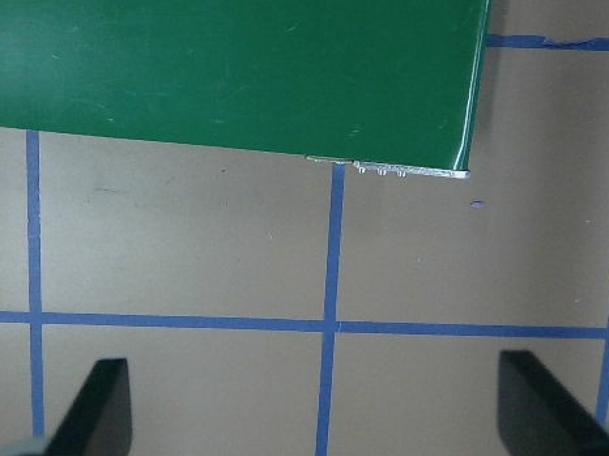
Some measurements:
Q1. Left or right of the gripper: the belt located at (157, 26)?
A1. Left

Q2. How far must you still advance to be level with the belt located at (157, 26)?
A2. About 254 mm

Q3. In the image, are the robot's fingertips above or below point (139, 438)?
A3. Above

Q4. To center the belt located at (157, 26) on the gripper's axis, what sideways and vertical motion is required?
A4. Left 84 mm / up 113 mm

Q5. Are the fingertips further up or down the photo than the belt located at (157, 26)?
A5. Down

